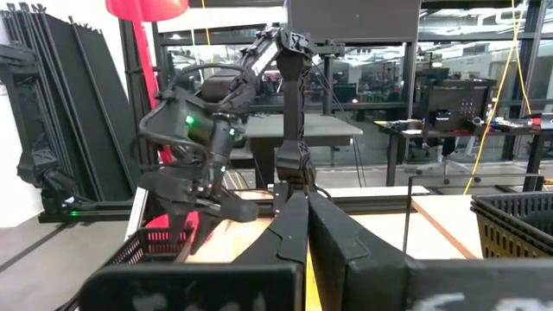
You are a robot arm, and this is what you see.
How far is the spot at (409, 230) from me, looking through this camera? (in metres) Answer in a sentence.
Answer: The camera is 0.627 m from the spot at (409, 230).
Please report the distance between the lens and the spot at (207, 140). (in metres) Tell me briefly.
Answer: 0.376 m from the camera.
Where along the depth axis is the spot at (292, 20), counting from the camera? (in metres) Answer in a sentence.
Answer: The camera is 3.358 m from the spot at (292, 20).
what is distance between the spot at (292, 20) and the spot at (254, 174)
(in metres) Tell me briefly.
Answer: Close to 2.800 m.
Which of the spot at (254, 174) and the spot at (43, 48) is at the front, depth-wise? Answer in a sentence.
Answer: The spot at (254, 174) is nearer.
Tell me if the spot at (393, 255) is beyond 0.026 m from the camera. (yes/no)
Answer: yes
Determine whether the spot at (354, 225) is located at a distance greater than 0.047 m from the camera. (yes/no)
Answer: yes
